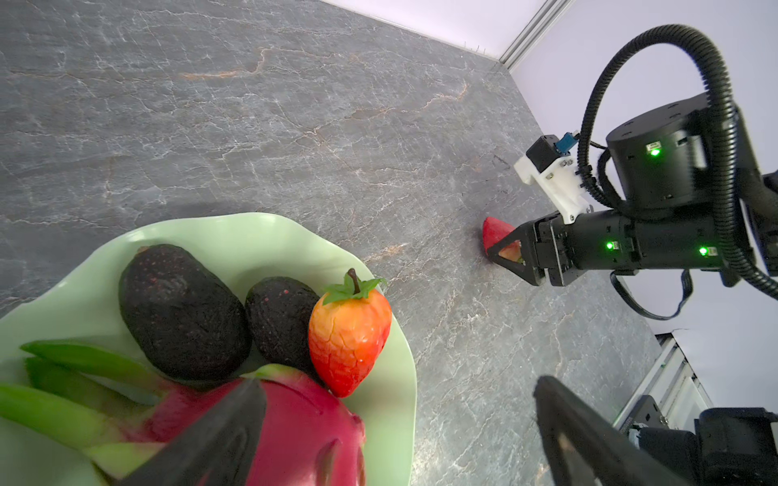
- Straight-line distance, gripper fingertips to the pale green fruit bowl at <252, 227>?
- 6.1 inches
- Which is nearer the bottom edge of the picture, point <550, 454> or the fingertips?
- point <550, 454>
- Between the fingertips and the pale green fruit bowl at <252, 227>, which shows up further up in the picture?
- the pale green fruit bowl at <252, 227>
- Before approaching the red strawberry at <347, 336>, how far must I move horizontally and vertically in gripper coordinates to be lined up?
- left by 1.0 inches, down by 1.2 inches
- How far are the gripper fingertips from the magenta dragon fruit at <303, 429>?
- 3.1 inches
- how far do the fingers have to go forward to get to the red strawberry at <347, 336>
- 2.3 inches
